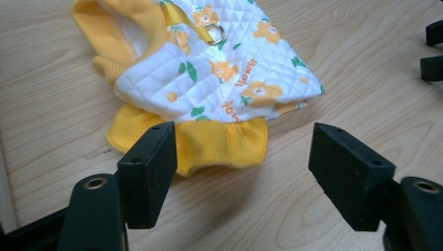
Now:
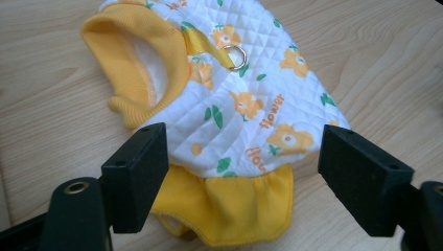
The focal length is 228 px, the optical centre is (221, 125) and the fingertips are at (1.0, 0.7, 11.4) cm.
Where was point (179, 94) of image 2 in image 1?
[155, 51]
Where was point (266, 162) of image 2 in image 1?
[239, 112]
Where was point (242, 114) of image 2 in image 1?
[219, 77]
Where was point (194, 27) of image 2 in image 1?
[173, 3]
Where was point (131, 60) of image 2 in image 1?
[117, 37]
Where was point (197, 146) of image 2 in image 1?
[173, 95]
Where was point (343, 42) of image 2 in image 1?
[319, 21]
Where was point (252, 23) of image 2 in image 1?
[228, 2]
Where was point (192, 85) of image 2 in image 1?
[168, 45]
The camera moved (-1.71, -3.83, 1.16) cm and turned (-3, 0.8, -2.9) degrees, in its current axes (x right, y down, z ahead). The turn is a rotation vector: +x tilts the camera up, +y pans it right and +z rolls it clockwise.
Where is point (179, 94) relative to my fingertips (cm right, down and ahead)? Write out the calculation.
Same point in image 1: (155, 51)
Lens distortion: small
With the camera's turn undone = (155, 51) rotated by (3, -0.8, 2.9) degrees = (154, 34)
Disparity in y = 34 - 94 = -60 px
Pixels from centre = 34 - 125 = -91 px
Depth = (focal length * move down - pixels from centre * move ahead) / disparity = (228 * (-3.83) - (-91) * 1.16) / (-60) = (-873.24 - (-105.56)) / (-60) = -767.68 / (-60) = 12.8 cm
Right of the camera = (x - centre x) * depth / focal length = (179 - 221) * 12.8 / 228 = -2.4 cm
Down from the camera = (y - centre y) * depth / focal length = (94 - 125) * 12.8 / 228 = -1.7 cm
Offset = (right, down, depth) - fingertips = (-2.4, -1.7, 12.8) - (1.0, 0.7, 11.4) = (-3.4, -2.4, 1.4) cm
Between the fingers? no
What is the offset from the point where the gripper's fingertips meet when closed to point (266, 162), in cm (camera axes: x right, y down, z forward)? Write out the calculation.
Same point in image 1: (239, 112)
Lens distortion: small
With the camera's turn undone = (239, 112) rotated by (3, -0.8, 2.9) degrees = (237, 101)
Disparity in y = 101 - 162 = -61 px
Pixels from centre = 101 - 125 = -24 px
Depth = (focal length * move down - pixels from centre * move ahead) / disparity = (228 * (-3.83) - (-24) * 1.16) / (-61) = (-873.24 - (-27.84)) / (-61) = -845.4 / (-61) = 13.9 cm
Right of the camera = (x - centre x) * depth / focal length = (266 - 221) * 13.9 / 228 = 2.7 cm
Down from the camera = (y - centre y) * depth / focal length = (162 - 125) * 13.9 / 228 = 2.3 cm
Offset = (right, down, depth) - fingertips = (2.7, 2.3, 13.9) - (1.0, 0.7, 11.4) = (1.7, 1.6, 2.5) cm
Between the fingers? no
